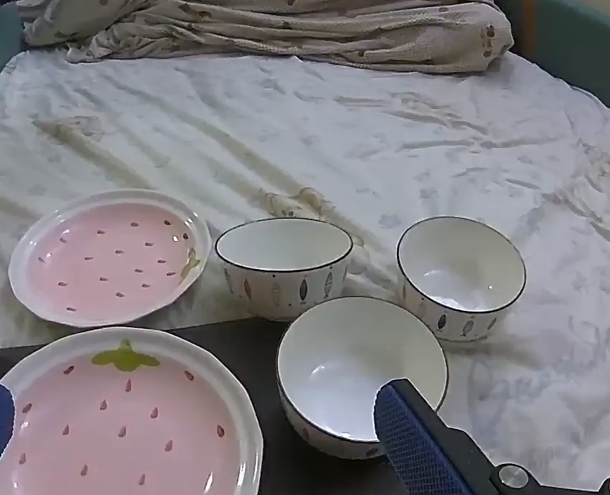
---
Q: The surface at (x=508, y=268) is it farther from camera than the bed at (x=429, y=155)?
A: No
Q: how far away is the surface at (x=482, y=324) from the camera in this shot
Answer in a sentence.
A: Judging by eye, the surface at (x=482, y=324) is 31.3 centimetres from the camera.
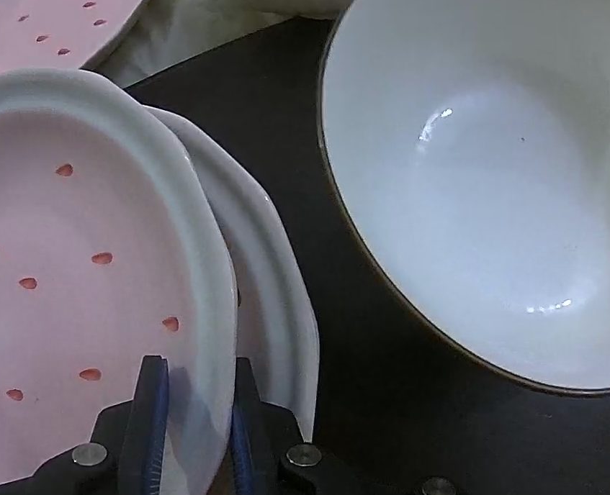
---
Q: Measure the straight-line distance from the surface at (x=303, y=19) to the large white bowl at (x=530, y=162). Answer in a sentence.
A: In the real scene, the surface at (x=303, y=19) and the large white bowl at (x=530, y=162) are separated by 10.7 centimetres, point to point.
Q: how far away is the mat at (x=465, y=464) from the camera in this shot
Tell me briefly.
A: The mat at (x=465, y=464) sits 11.9 centimetres from the camera.
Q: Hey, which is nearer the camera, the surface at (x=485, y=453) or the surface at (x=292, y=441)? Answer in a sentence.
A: Between the surface at (x=292, y=441) and the surface at (x=485, y=453), the nearer to the camera turns out to be the surface at (x=292, y=441).
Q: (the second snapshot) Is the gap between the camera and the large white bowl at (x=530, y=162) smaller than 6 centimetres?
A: No
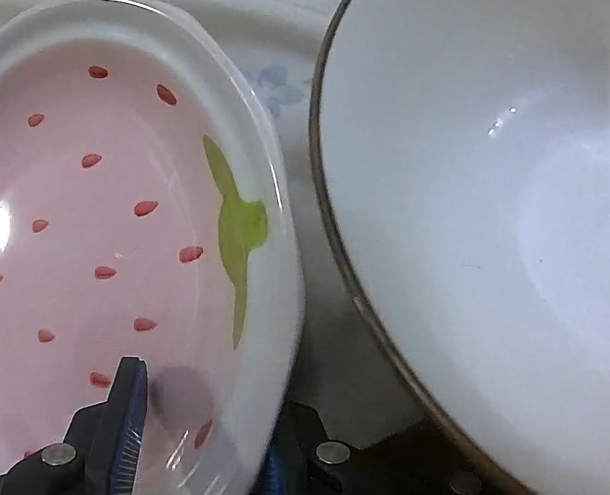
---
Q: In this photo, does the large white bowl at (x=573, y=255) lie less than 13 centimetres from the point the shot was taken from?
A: Yes
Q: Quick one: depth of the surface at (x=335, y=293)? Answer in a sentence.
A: Seen from the camera, the surface at (x=335, y=293) lies at a depth of 10.5 centimetres.
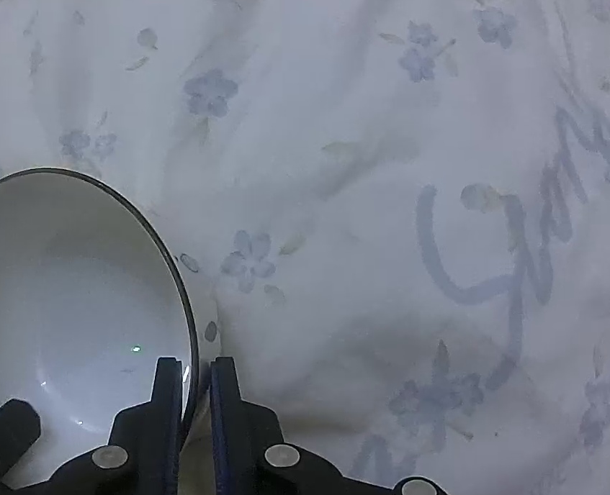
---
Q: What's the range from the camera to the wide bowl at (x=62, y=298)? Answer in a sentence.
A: The estimated depth of the wide bowl at (x=62, y=298) from the camera is 14.5 centimetres.
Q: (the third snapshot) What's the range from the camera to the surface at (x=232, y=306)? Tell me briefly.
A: The surface at (x=232, y=306) is at a depth of 10.6 centimetres.
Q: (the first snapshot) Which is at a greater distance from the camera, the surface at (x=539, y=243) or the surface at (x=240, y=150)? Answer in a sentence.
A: Comparing how far the surface at (x=539, y=243) and the surface at (x=240, y=150) are from the camera, the farther is the surface at (x=240, y=150).
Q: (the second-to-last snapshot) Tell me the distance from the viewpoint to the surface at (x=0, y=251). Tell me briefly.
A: The depth of the surface at (x=0, y=251) is 13.7 centimetres.
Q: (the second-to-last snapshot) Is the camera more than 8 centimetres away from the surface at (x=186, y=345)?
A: Yes
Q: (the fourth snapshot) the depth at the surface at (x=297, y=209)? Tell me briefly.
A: The surface at (x=297, y=209) sits 15.9 centimetres from the camera.
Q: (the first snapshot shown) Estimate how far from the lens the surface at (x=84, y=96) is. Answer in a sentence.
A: The z-distance from the camera to the surface at (x=84, y=96) is 70.7 centimetres.
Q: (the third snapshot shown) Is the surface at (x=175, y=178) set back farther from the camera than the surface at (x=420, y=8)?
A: Yes
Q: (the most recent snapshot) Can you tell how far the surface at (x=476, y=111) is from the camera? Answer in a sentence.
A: Seen from the camera, the surface at (x=476, y=111) lies at a depth of 15.5 centimetres.
